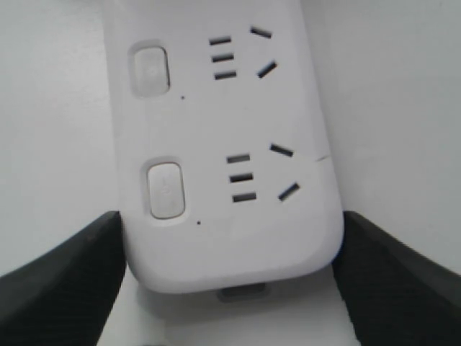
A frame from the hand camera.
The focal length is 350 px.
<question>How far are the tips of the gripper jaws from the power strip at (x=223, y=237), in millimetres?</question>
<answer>~15 millimetres</answer>
